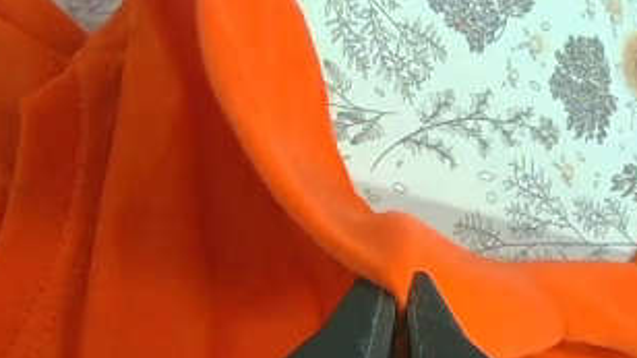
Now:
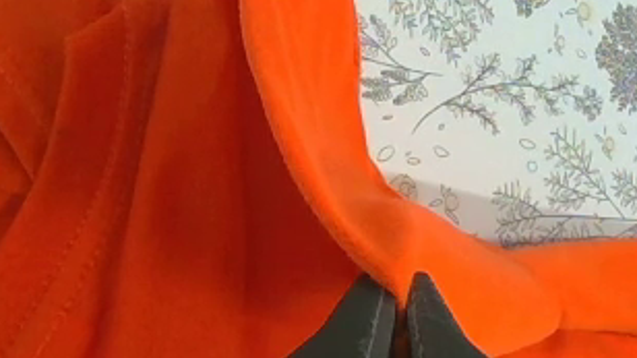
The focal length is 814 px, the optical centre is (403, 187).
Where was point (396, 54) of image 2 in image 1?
[351, 96]
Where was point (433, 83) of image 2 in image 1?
[389, 122]
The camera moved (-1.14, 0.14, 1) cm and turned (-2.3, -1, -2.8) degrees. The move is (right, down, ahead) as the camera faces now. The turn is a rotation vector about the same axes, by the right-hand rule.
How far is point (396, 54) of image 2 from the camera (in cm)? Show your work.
Match in image 1: (351, 96)
Lens distortion: small
Without the rotation = (351, 96) rotated by (2.3, 1, 2.8) degrees = (370, 61)
Disparity in x = 370 - 396 = -26 px
Pixels from centre = 370 - 403 = -33 px
Depth = (focal length * move right - pixels from centre * move ahead) / disparity = (814 * (-1.14) - (-33) * 1) / (-26) = (-927.96 - (-33)) / (-26) = -894.96 / (-26) = 34.4 cm
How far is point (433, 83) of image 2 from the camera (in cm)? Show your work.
Match in image 1: (389, 122)
Lens distortion: small
Without the rotation = (389, 122) rotated by (2.3, 1, 2.8) degrees = (407, 89)
Disparity in x = 407 - 433 = -26 px
Pixels from centre = 407 - 403 = 4 px
Depth = (focal length * move right - pixels from centre * move ahead) / disparity = (814 * (-1.14) - 4 * 1) / (-26) = (-927.96 - 4) / (-26) = -931.96 / (-26) = 35.8 cm
